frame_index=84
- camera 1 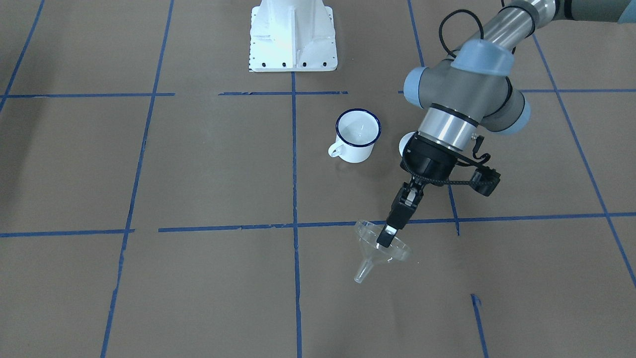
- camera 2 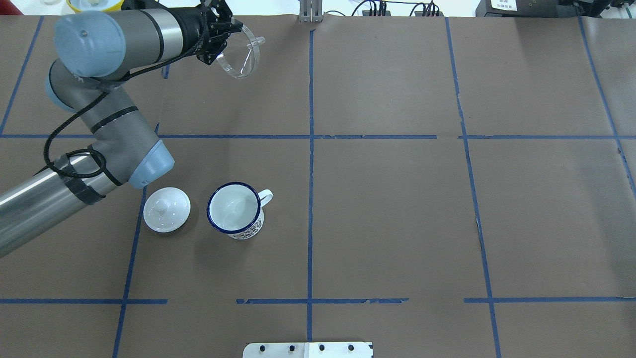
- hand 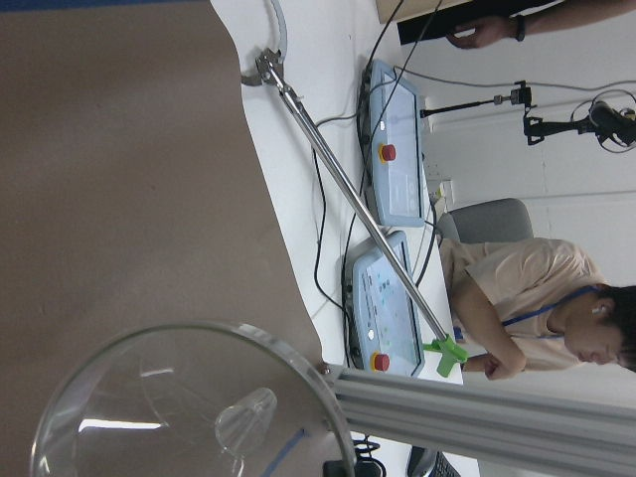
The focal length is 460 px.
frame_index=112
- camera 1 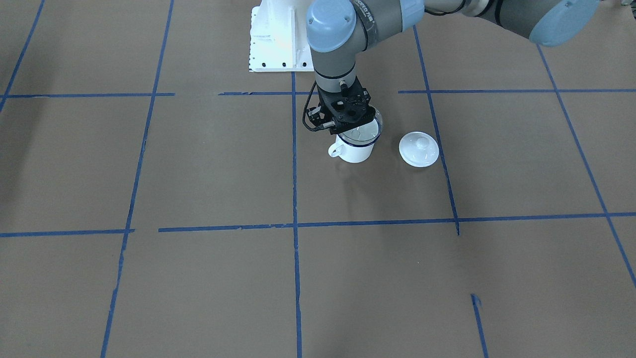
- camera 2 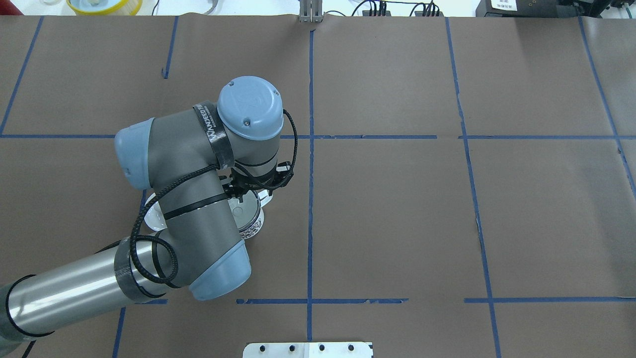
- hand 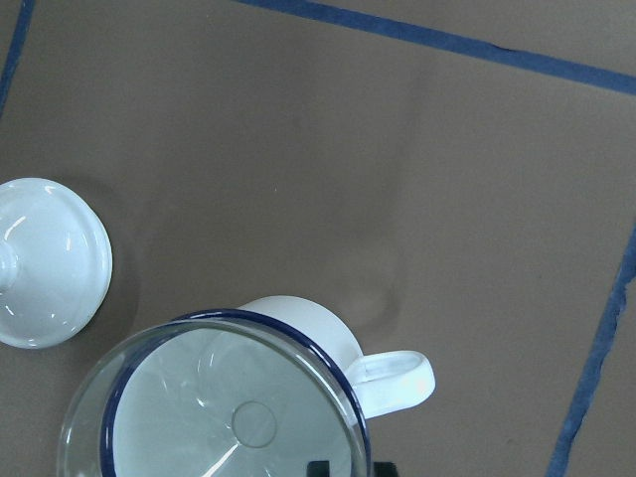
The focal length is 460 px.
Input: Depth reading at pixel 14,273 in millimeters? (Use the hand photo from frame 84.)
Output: Estimated at 257 millimetres.
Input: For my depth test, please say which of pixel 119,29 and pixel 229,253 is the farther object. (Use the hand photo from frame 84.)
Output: It would be pixel 229,253.
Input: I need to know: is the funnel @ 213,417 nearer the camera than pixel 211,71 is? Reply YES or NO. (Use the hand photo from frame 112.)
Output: YES
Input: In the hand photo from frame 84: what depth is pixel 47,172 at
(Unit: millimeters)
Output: Roughly 273 millimetres from the viewpoint.
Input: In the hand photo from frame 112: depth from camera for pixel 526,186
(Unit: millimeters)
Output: It's roughly 251 millimetres from the lens.
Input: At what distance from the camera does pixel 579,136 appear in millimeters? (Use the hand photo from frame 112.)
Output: Roughly 247 millimetres.
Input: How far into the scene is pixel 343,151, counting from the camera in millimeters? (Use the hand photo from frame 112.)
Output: 265 millimetres from the camera.
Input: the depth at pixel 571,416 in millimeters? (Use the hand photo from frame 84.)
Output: Roughly 387 millimetres from the viewpoint.
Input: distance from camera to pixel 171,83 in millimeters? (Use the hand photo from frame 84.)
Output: Estimated at 357 millimetres.
